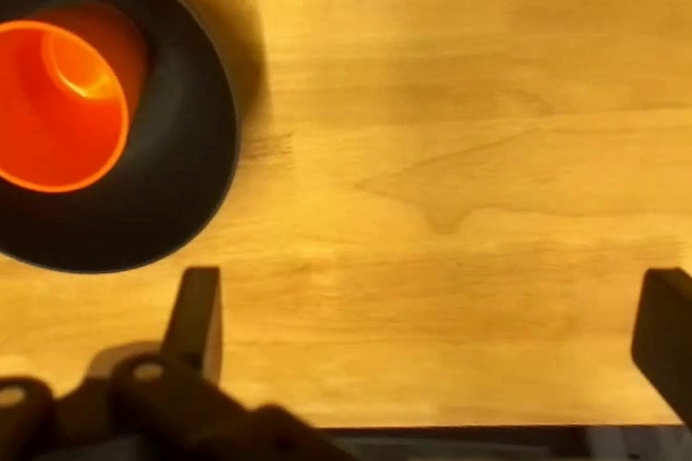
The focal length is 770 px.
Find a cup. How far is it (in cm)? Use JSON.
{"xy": [38, 110], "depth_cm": 39.6}
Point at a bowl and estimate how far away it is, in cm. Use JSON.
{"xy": [174, 177], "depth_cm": 42.1}
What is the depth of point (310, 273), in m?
0.47
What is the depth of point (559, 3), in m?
0.38
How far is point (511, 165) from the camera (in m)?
0.42
